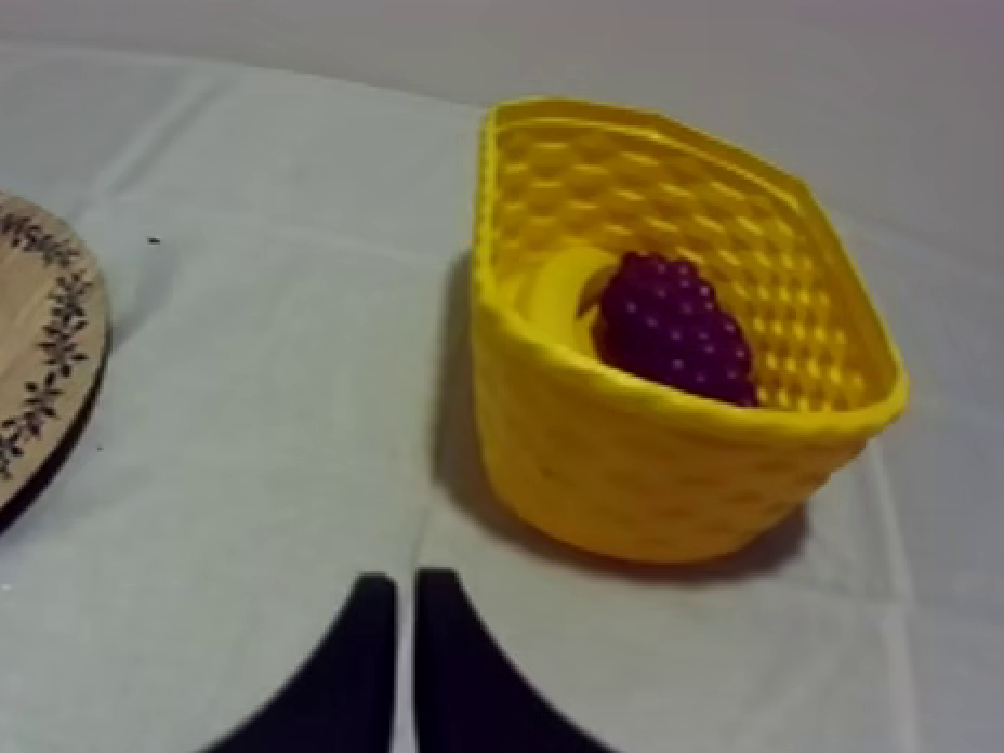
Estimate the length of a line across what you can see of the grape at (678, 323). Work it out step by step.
Real size ≈ 8.0 cm
Opposite edges: (598, 299), (749, 346)
Apparent size = √((749 - 598)² + (346 - 299)²) = 158 px
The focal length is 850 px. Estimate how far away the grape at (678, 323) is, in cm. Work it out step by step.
Depth = focal length · real size / apparent size = 850 · 8.0 / 158 = 43.0 cm
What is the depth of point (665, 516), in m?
0.300
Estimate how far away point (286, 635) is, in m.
0.292
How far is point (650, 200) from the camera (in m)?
0.444
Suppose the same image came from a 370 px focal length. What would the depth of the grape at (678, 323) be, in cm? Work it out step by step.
Depth = focal length · real size / apparent size = 370 · 8.0 / 158 = 18.7 cm
